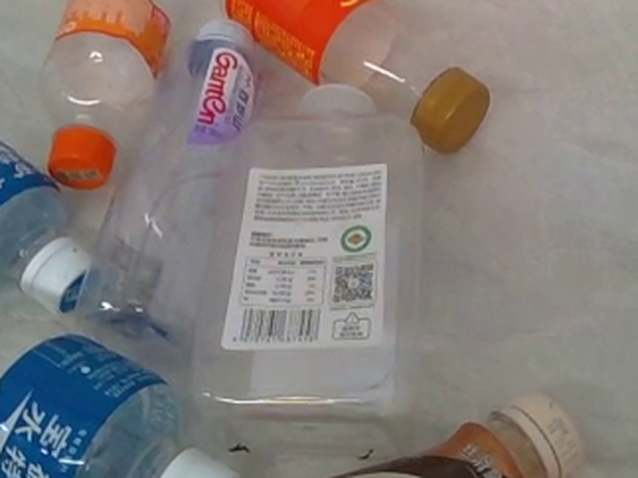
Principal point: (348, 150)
[request] from the fingertips to the white label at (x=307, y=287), what's the x, y, z offset in inches? axes are x right, y down, z forward.
[reply] (-0.7, 0.7, 8.0)
[request] Where is the orange-labelled bottle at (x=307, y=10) located with respect to the camera? Answer as x, y, z in inches, with axes x right, y down, z forward.
[reply] (-0.8, -2.8, 15.5)
